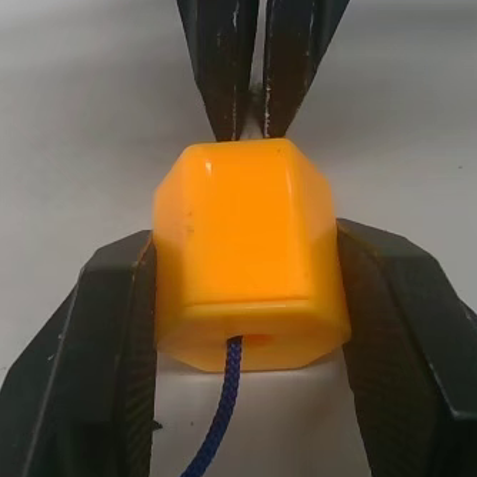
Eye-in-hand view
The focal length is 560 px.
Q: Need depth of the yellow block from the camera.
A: 82 millimeters.
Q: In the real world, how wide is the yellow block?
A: 28 millimeters.
